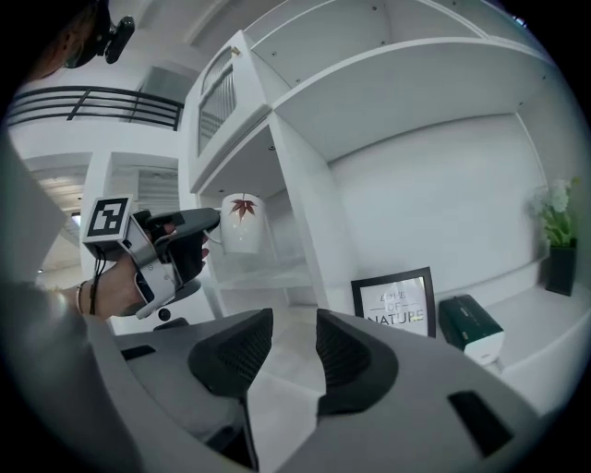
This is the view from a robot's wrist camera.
Which one is deeper in the image, point [303, 199] or the cup located at [242, 224]?
My answer is the cup located at [242, 224].
Which object lies further away from the lens, point [183, 193] or point [307, 206]?
Point [183, 193].
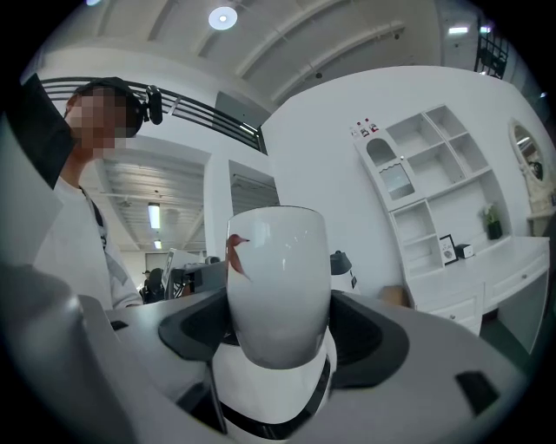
Which one is deeper in the image, the cup located at [279, 287] or point [387, 252]?
My answer is point [387, 252].
Which object lies further away from the lens, point [260, 188] or point [287, 120]?
Point [260, 188].
